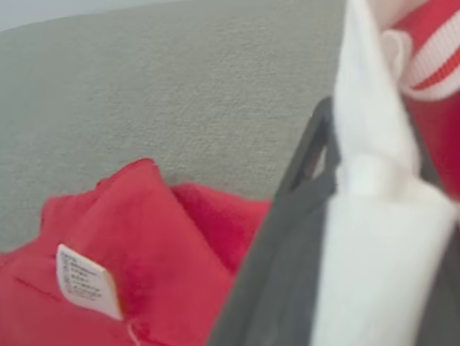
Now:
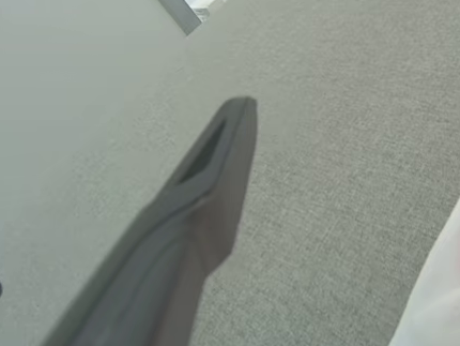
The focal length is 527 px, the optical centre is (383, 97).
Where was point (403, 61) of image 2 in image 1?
[25, 150]
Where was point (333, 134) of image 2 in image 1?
out of view
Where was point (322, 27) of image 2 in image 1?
out of view
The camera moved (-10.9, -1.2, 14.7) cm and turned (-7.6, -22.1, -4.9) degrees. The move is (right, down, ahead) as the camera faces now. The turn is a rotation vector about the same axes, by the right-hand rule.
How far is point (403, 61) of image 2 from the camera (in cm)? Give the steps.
In image 1: (25, 150)
Lens distortion: too large to triangulate
Depth by eye ≈ 29.5 cm
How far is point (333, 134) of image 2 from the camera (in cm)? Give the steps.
In image 1: out of view, so can't triangulate
Depth by eye ≈ 27.9 cm
